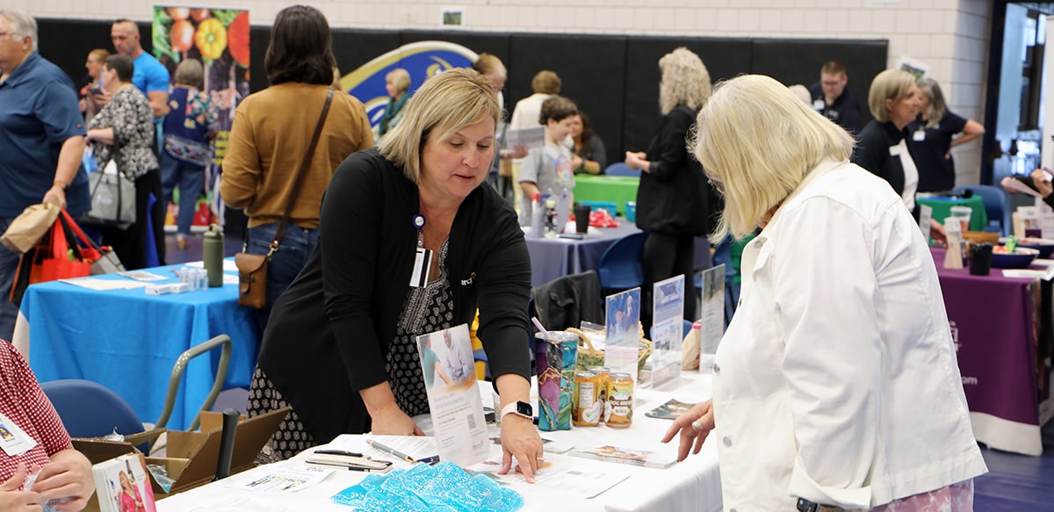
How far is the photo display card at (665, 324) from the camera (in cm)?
293.8
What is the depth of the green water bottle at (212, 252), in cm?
420.7
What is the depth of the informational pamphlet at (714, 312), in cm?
309.4
